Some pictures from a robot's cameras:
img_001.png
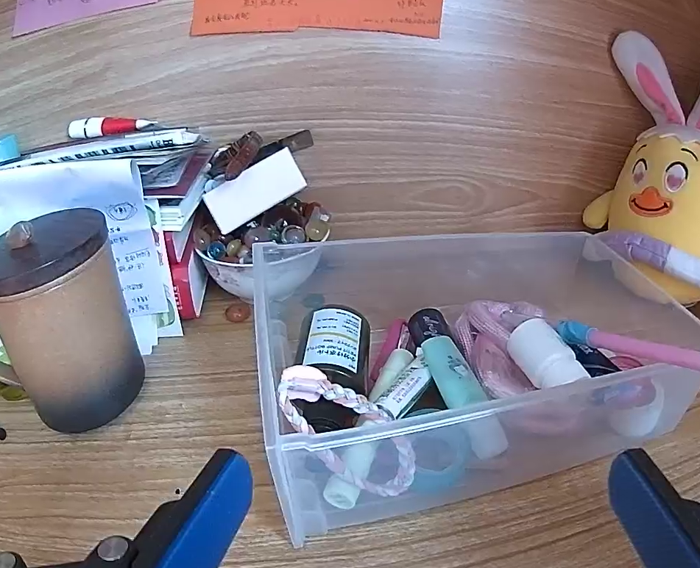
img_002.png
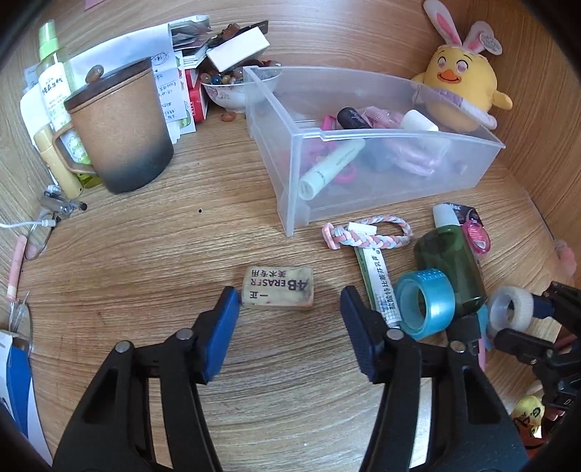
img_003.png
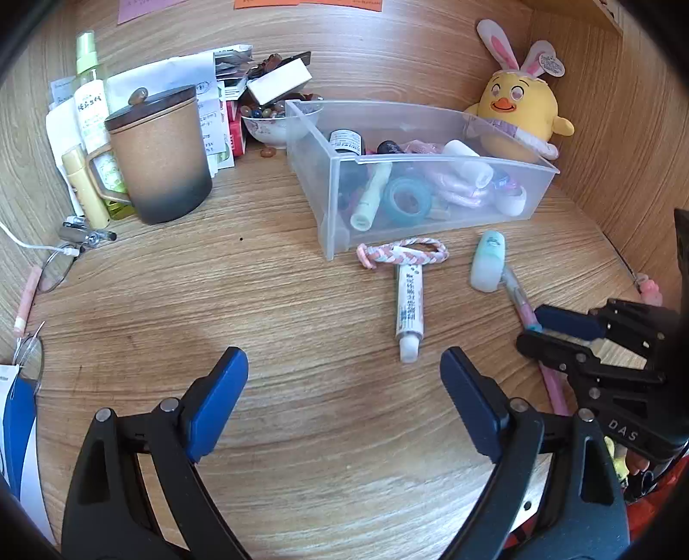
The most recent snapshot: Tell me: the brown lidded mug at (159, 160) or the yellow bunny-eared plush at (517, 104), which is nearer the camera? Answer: The brown lidded mug
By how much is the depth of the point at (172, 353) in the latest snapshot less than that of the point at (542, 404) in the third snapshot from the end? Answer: 4.0 cm
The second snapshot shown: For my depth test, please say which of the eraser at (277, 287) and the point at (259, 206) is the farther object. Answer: The point at (259, 206)
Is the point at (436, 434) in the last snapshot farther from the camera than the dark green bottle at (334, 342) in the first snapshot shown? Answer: No
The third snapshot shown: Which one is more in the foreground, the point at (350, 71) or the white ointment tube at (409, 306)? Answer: The white ointment tube at (409, 306)
